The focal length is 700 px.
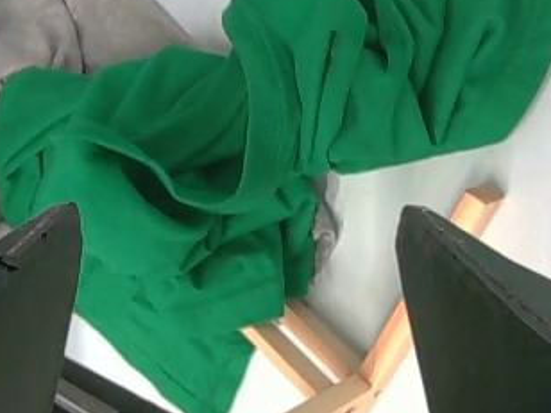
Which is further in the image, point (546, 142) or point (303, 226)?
point (303, 226)

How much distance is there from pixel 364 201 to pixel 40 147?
235 millimetres

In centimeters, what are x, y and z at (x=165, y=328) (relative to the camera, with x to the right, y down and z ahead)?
(-8.2, 9.0, 52.9)

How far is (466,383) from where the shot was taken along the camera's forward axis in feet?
0.356

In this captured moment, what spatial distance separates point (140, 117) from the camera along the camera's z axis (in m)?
0.392

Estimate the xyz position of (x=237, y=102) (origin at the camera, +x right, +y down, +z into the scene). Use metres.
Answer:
(-0.022, -0.059, 0.396)

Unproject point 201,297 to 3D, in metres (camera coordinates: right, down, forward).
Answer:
(-0.042, 0.050, 0.397)

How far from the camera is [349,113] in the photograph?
0.335 metres

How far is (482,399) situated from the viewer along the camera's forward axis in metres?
0.102

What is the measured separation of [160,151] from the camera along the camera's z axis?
379 mm

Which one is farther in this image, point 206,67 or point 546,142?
point 206,67

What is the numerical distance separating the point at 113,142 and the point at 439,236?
23.4 centimetres

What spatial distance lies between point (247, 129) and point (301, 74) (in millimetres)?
42

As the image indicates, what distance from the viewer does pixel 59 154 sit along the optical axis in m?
0.338

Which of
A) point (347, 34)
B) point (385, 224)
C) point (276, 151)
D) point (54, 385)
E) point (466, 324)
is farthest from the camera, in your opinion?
point (385, 224)

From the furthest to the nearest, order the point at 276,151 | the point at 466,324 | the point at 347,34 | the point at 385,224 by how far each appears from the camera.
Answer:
the point at 385,224 > the point at 276,151 > the point at 347,34 > the point at 466,324

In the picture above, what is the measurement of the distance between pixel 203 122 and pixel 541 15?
0.600ft

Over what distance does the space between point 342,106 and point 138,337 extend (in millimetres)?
303

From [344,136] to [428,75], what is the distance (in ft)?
0.165

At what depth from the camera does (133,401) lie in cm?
58.8

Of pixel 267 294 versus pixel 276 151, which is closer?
pixel 276 151

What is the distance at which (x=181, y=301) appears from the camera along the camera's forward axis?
1.308ft

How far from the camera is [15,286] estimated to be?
0.107 m
